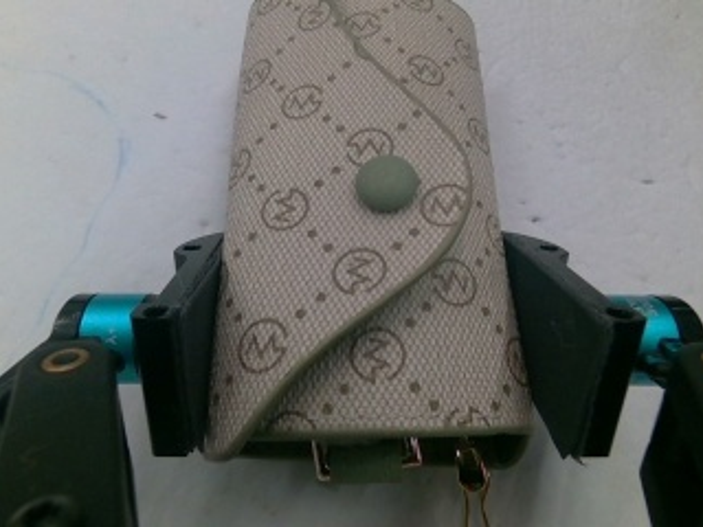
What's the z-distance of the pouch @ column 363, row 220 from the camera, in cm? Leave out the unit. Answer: 7.2
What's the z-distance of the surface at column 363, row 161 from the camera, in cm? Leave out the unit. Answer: 7.7
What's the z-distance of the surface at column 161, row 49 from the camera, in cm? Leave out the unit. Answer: 14.0
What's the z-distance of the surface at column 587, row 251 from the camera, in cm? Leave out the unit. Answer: 11.9
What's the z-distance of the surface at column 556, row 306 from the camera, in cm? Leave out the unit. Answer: 7.2
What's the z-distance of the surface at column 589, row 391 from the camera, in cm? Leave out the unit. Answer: 6.5
